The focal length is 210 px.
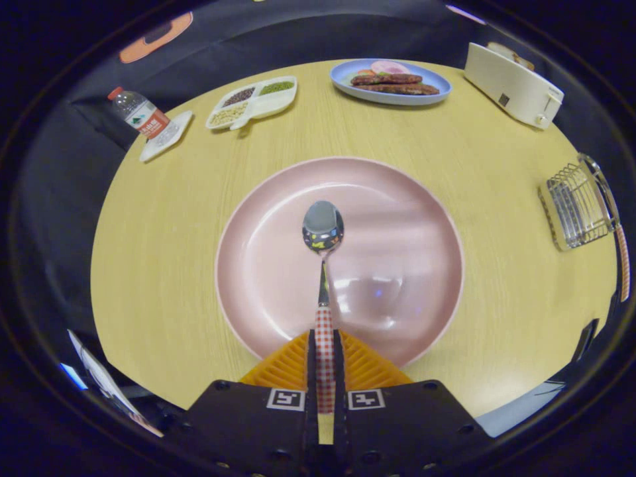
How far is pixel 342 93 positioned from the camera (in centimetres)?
25.7

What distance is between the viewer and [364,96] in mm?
222

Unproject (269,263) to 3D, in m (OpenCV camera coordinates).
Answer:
(-0.043, 0.025, 0.186)

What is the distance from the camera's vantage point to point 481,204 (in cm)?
17.5

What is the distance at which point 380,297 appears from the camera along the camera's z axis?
0.531 feet

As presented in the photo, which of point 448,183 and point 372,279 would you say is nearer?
point 372,279

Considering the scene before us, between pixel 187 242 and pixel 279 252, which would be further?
pixel 187 242

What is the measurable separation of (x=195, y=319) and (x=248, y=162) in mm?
222

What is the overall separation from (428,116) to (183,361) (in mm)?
494

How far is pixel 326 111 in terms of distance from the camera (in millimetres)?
245

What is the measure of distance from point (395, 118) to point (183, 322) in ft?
1.30

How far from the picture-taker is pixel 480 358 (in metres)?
0.13

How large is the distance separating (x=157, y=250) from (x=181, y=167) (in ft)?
0.49

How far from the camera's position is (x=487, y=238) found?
16.4 cm

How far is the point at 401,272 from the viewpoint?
6.46 inches

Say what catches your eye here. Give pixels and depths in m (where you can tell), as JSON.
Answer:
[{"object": "water bottle", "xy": [138, 114]}, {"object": "small white dish", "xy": [182, 122], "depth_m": 0.301}, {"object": "wire cutlery holder", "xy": [576, 205]}, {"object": "wooden table", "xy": [166, 232], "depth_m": 0.237}, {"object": "metal spoon", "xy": [322, 228], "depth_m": 0.177}, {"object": "pink plate", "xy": [405, 198], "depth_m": 0.171}]

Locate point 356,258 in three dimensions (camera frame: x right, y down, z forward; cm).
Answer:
(3.2, 1.9, 17.6)

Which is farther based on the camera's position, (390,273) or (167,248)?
(167,248)
